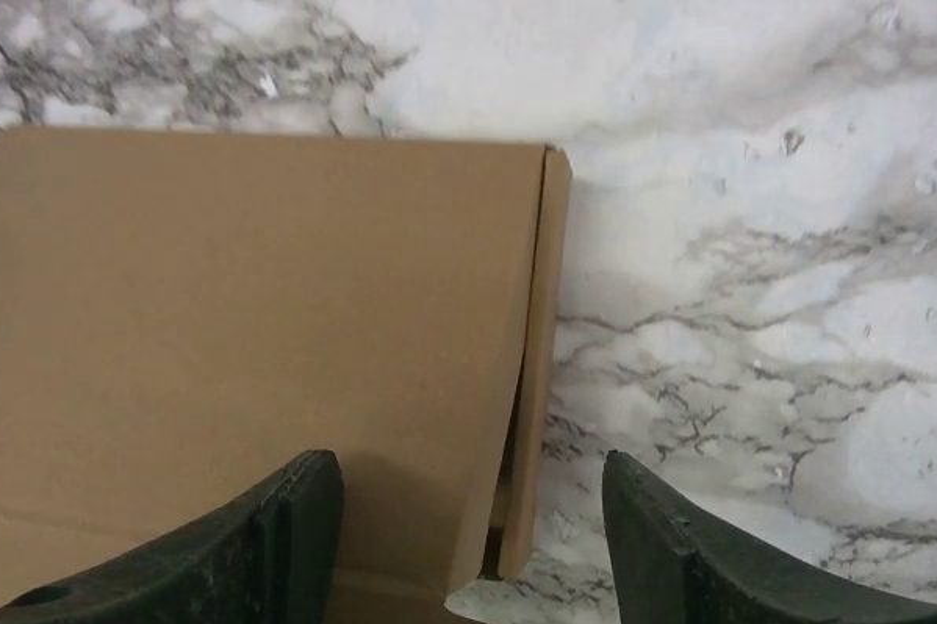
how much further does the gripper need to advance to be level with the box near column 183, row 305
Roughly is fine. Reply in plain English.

Moving straight along its axis, the tool tip reaches the level of the box near column 183, row 305 after 5 cm.

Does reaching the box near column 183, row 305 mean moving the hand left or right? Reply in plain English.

Relative to my fingers, the box near column 183, row 305 is on my left.

